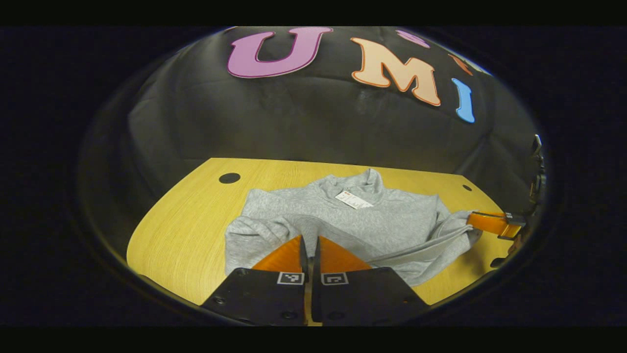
Give the depth of the grey sweatshirt at pixel x=362, y=215 relative to the camera.
Answer:
25.8 cm
What is the depth separation between the spot at x=411, y=193 and the spot at x=276, y=128, the farther of the two?
Answer:
7.2 cm
What is the distance between the camera and the spot at x=183, y=177?
Answer:
42.4 cm
Estimate the distance between the camera and the spot at x=216, y=244.
Answer:
17.5 cm
Find the depth of the spot at x=410, y=239.
Answer:
20.4 cm
Say whether the spot at x=311, y=149 sits closer to the lens than the spot at x=253, y=223 does.
Answer:
Nope
how far apart the grey sweatshirt at pixel x=362, y=215 and the spot at x=253, y=223
Answer:
17.9 cm
